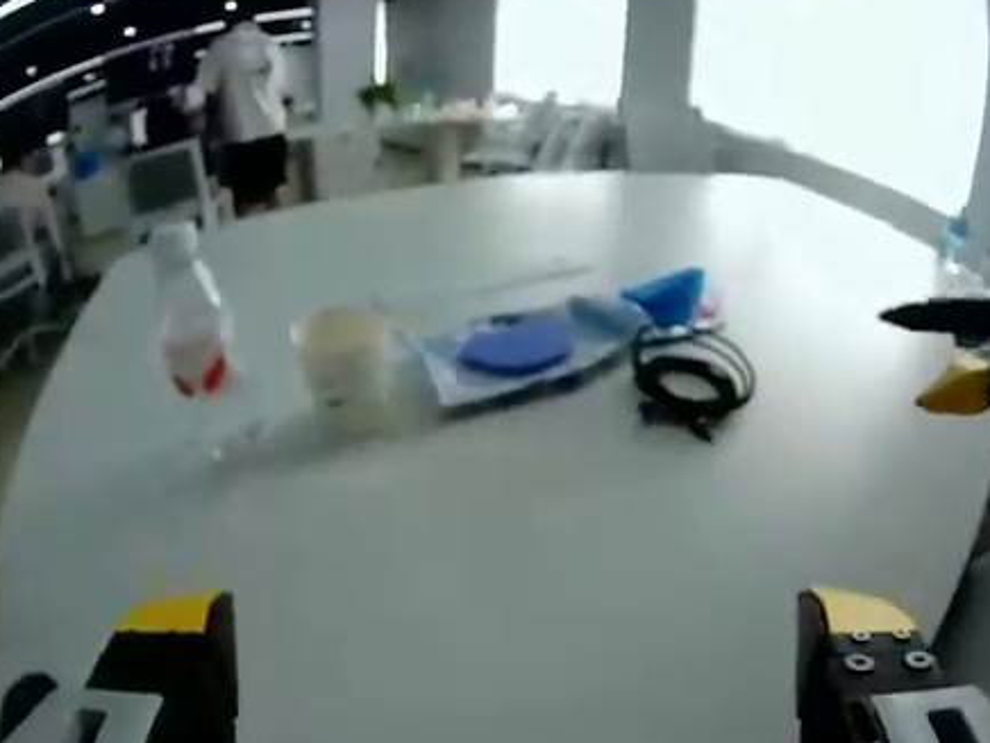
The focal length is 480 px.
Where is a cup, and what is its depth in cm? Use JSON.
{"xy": [344, 360], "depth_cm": 30.2}
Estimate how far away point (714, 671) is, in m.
0.205
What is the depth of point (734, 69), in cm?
201.1
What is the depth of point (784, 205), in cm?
123.6
